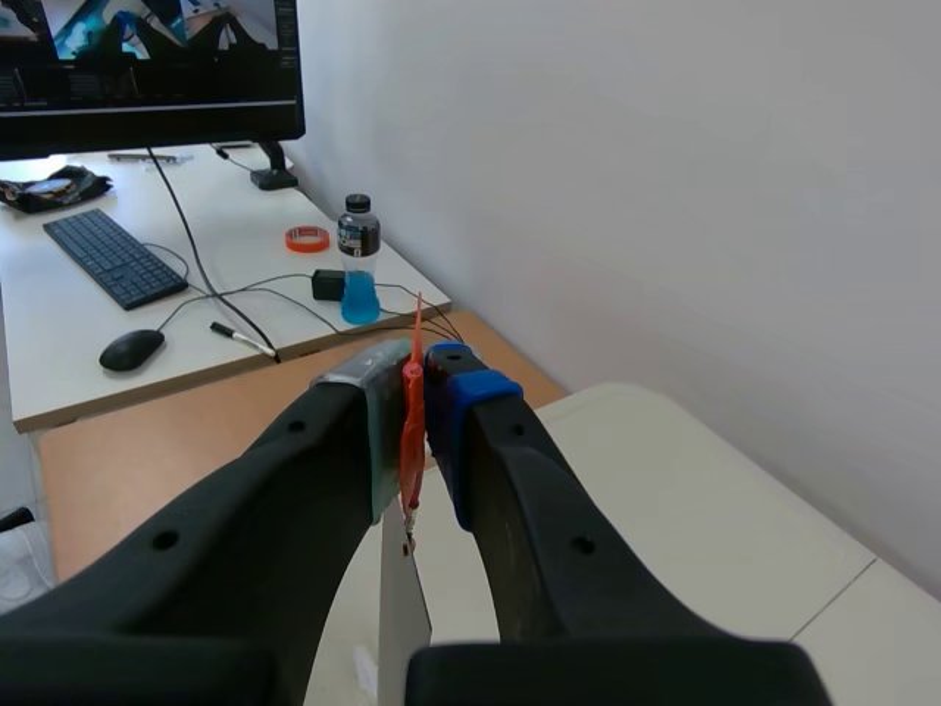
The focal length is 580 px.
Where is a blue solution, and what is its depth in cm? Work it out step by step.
Position in the image: (360, 302)
Opposite edges: (360, 272), (360, 324)
Size in the image = 324 − 272 = 52 px
Real size ≈ 9.1 cm
Depth = focal length × real size ÷ size in the image = 580 × 9.1 ÷ 52 = 101.5 cm
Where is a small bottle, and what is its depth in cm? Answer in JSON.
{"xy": [358, 231], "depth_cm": 91.8}
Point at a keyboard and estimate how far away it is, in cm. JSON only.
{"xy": [109, 253], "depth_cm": 109.6}
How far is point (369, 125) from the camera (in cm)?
121.8
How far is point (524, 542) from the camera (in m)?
0.07
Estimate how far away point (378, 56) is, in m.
1.11
